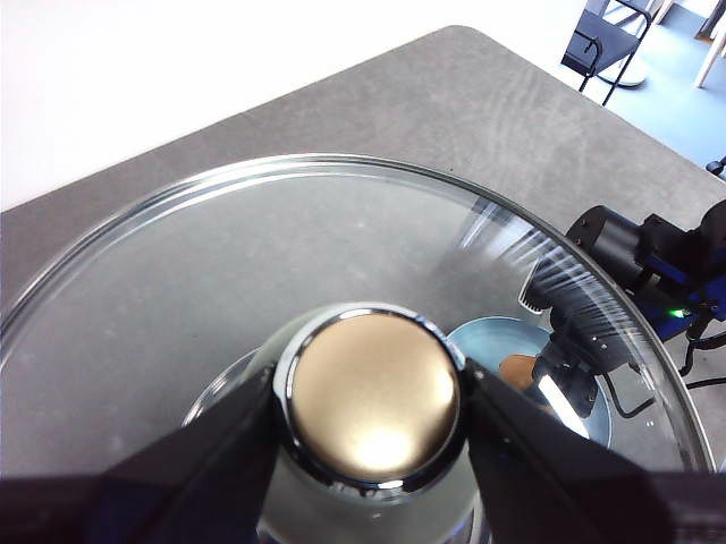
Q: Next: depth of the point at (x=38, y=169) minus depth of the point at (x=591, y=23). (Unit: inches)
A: -50.9 in.
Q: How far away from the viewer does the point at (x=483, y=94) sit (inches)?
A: 36.8 in.
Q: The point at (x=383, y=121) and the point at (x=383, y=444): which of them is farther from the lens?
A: The point at (x=383, y=121).
